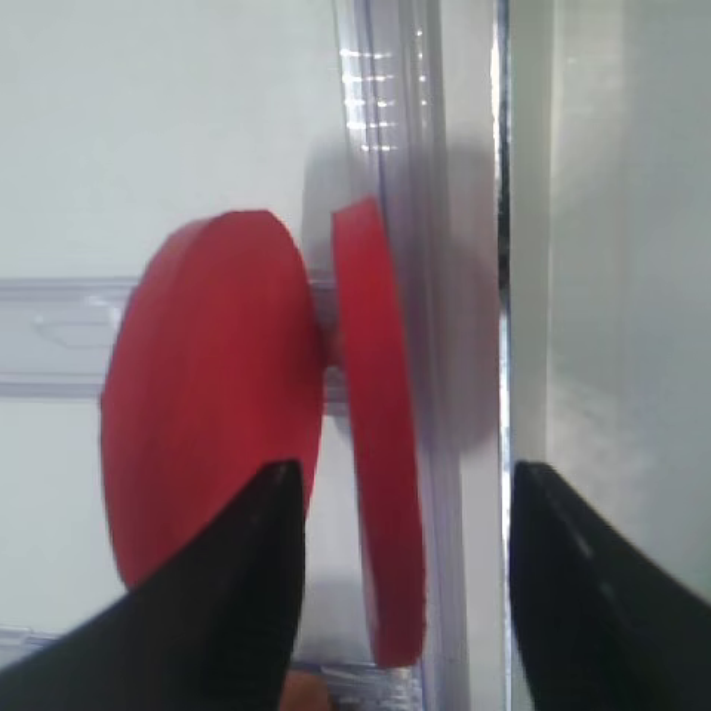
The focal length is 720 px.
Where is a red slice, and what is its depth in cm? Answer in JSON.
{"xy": [371, 314], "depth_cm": 10.6}
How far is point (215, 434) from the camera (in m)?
0.123
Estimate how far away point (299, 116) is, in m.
0.164
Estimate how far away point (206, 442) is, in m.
0.120
